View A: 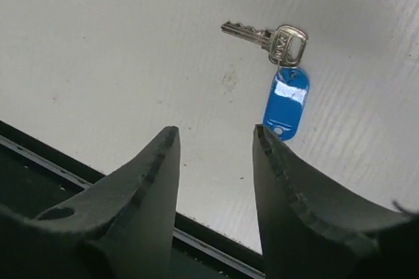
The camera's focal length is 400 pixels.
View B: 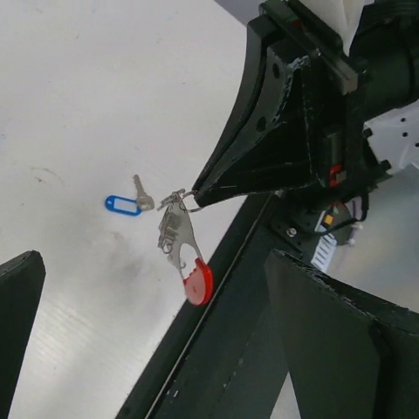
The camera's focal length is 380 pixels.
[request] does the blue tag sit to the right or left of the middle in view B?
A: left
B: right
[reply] A
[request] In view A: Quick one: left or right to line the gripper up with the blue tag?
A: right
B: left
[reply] A
